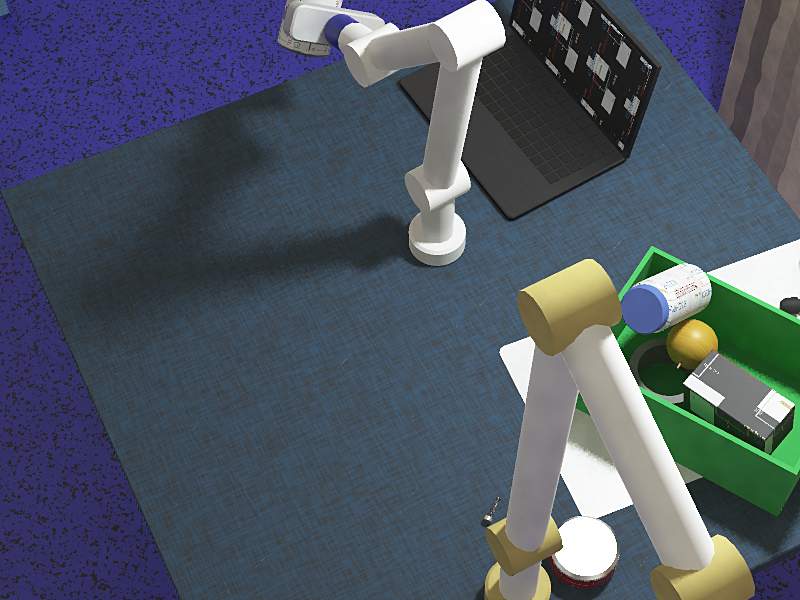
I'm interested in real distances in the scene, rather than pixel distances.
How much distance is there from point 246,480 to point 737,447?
616 millimetres

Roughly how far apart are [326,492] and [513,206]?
0.504m

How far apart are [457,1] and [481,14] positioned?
5.398 feet

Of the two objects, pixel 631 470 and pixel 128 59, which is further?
pixel 128 59

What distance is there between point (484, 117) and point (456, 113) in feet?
1.421

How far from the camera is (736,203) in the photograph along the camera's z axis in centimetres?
223.5

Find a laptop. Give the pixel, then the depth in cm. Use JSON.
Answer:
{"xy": [550, 102], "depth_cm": 232.1}

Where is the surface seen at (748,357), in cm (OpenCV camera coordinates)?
(46.3, 7.6, 209.6)

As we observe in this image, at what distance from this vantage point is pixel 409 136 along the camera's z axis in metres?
2.308

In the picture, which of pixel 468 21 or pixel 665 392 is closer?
pixel 468 21

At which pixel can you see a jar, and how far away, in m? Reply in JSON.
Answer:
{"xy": [666, 299], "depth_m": 1.928}

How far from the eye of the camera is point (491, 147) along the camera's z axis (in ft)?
7.479

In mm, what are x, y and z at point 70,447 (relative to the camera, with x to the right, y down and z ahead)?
(-587, 263, 2811)

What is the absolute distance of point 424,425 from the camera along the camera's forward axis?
6.739ft

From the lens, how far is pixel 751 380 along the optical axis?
193.0 centimetres

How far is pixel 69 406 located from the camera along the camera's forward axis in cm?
285.5

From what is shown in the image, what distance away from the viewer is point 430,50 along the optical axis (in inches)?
71.56

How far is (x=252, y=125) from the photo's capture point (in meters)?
2.323

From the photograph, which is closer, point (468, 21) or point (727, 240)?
point (468, 21)
